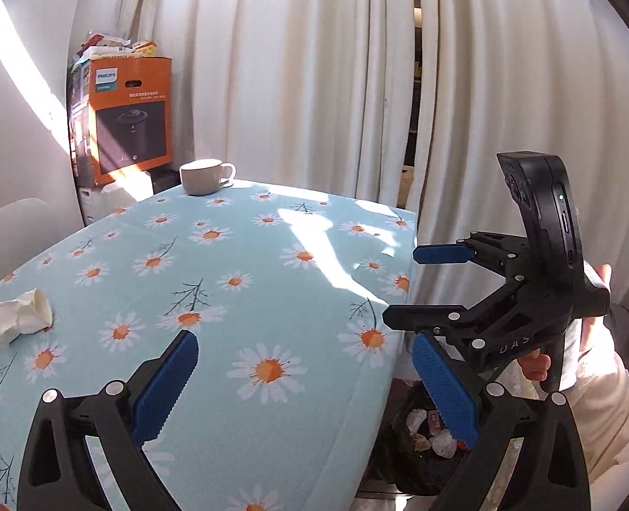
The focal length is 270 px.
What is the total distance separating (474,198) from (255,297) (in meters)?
0.798

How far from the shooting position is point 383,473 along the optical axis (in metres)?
0.317

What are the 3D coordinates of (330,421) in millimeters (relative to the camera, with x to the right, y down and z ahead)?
(12, 117, 161)

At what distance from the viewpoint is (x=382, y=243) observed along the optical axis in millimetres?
408

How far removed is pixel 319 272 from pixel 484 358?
0.237m

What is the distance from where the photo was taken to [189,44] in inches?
33.78

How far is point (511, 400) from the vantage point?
0.056 m

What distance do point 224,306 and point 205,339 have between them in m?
0.047

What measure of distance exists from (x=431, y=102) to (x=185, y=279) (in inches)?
32.15

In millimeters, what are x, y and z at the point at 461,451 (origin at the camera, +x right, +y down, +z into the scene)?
(347, 448, 418)

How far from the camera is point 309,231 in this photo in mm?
425

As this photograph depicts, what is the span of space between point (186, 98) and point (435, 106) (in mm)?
1072

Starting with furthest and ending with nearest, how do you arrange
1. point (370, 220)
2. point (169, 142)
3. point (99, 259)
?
point (169, 142) > point (370, 220) > point (99, 259)

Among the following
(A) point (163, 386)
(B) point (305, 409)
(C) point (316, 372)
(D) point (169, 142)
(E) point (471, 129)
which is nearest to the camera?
(A) point (163, 386)

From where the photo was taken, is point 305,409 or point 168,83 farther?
point 168,83

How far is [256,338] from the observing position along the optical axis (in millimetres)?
226

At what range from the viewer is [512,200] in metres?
0.711

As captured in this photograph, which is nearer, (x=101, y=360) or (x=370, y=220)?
(x=101, y=360)

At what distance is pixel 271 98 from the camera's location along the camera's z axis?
862 mm

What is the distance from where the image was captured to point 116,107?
0.710 meters

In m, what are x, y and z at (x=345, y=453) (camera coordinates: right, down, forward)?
(0.022, 0.130, 0.139)

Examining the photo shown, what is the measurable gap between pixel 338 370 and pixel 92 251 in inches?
16.36

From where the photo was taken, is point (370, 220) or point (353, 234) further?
point (370, 220)
